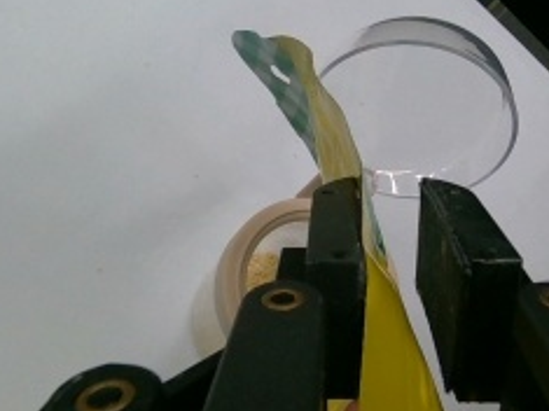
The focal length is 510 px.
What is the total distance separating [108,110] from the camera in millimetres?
315

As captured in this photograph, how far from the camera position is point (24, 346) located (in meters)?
0.261

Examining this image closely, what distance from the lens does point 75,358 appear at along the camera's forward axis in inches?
10.43

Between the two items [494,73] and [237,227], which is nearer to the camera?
[494,73]

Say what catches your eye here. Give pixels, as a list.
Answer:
- small beige cup (253,255)

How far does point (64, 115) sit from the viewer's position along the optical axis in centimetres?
30.7

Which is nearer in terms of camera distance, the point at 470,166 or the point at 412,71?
the point at 412,71

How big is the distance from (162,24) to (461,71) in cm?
23.5

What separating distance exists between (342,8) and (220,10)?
0.097 meters

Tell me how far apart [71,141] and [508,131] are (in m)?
0.235

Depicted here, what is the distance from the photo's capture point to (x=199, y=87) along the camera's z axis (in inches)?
13.28

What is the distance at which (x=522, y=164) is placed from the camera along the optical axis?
0.391 m

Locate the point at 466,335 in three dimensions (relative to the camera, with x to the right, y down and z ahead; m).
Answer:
(0.031, 0.021, 0.078)

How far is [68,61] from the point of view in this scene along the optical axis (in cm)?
32.0

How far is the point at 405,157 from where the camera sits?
8.10 inches

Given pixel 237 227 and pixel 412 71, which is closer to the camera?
pixel 412 71

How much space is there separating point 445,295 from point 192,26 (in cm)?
31.1

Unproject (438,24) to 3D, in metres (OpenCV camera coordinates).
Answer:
(0.055, -0.060, 0.164)
